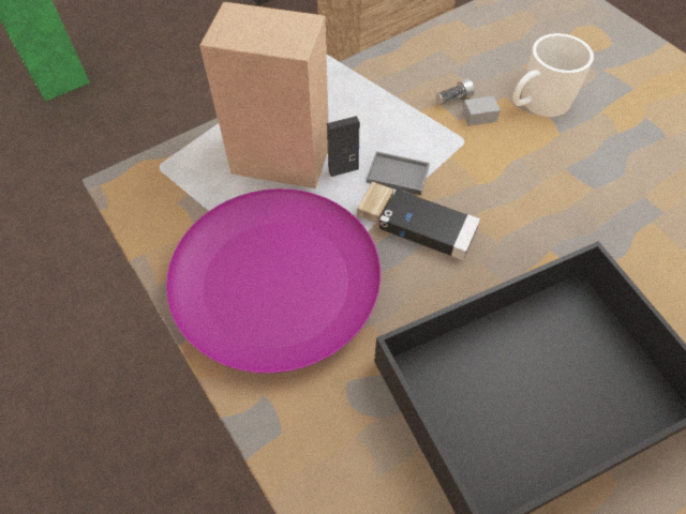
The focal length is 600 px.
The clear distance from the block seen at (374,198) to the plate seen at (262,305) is 0.017 meters.
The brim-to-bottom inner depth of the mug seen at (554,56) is 0.091 meters.
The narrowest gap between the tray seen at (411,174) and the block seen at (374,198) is 0.010 meters.
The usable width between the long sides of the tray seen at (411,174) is 0.051 meters.
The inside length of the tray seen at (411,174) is 0.079 meters.
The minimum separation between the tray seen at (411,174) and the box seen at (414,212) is 0.018 meters.
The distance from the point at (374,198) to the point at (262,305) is 0.223 meters.
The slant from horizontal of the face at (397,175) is 0 degrees.
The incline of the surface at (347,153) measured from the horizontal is 90 degrees.
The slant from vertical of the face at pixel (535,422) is 90 degrees.
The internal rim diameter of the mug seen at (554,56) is 0.081 meters.
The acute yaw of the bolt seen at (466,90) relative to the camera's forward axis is 64 degrees.
